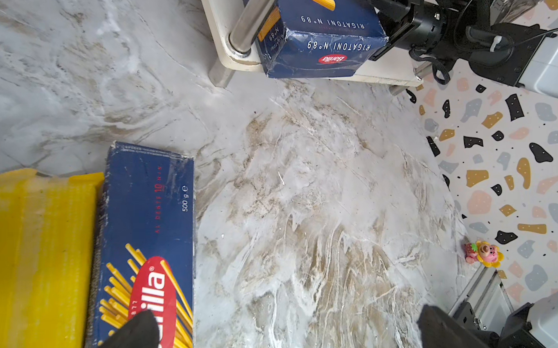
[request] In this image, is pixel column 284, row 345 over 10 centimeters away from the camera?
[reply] yes
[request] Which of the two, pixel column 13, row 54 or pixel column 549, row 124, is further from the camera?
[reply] pixel column 549, row 124
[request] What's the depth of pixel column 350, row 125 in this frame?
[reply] about 48.0 centimeters
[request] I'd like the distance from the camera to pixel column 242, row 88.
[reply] about 36.8 centimeters
